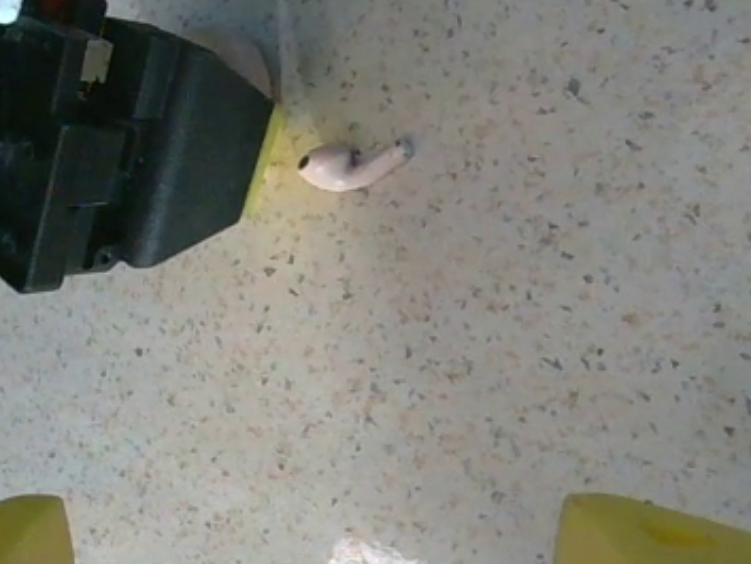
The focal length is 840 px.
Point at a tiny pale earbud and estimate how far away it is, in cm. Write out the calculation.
Pixel: (335, 169)
Edge pixels: (301, 171), (405, 162)
Size in the image = √((405 − 301)² + (171 − 162)²) = 104 px
Physical size ≈ 3.0 cm
Depth = focal length × physical size / size in the image = 840 × 3.0 / 104 = 24.2 cm
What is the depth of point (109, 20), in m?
0.197
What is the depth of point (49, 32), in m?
0.178
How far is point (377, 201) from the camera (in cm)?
24.3
